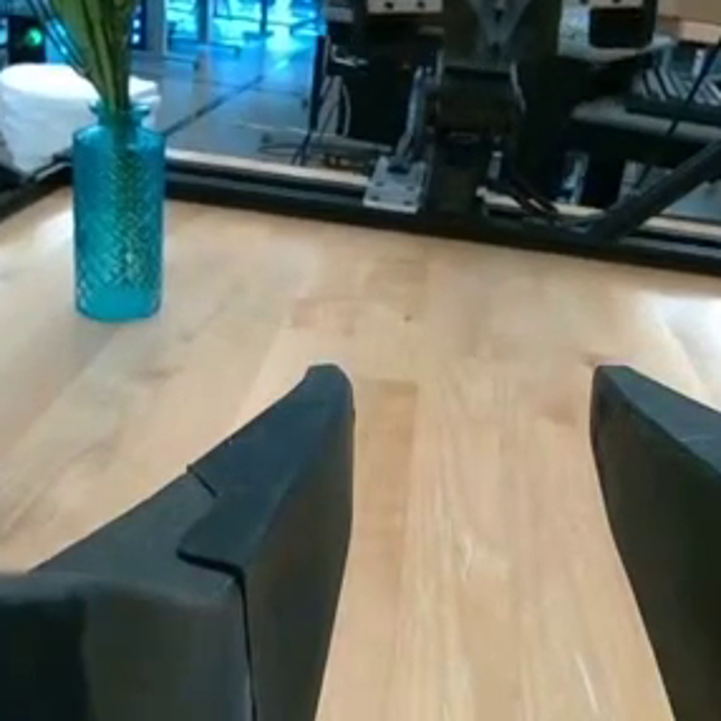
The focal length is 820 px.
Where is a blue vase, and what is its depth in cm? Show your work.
Pixel: (117, 144)
Edge pixels: (119, 119), (119, 321)
Size in pixels = 321 - 119 = 202 px
Actual size ≈ 12.6 cm
Depth = focal length · actual size / size in pixels = 820 · 12.6 / 202 = 51.1 cm
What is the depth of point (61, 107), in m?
2.307
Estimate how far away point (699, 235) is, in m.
0.794
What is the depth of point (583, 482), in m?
0.414
